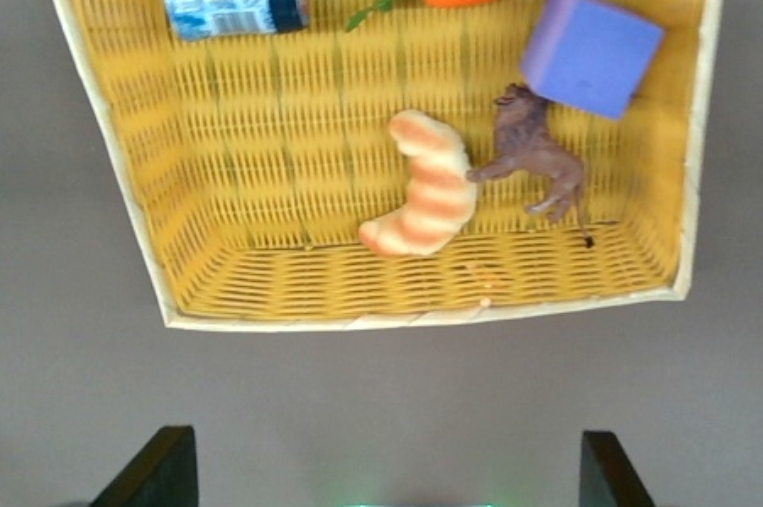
To grasp the purple block, the gripper must open about 7.8 cm.
The Euclidean distance from the striped croissant toy at 440,196 to the purple block at 591,51 measures 14.4 cm.
